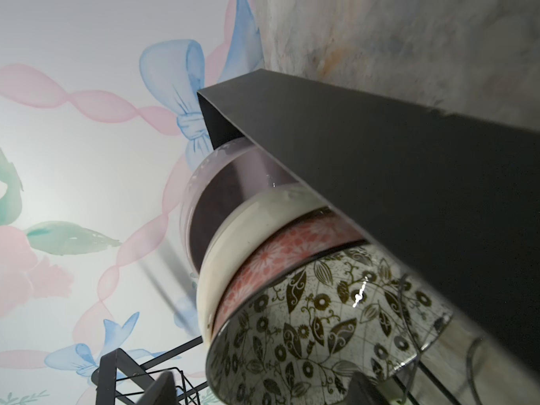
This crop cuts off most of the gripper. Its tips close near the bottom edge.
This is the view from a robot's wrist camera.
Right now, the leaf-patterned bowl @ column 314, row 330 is 0.072m from the gripper tips.
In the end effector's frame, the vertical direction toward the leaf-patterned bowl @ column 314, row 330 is down.
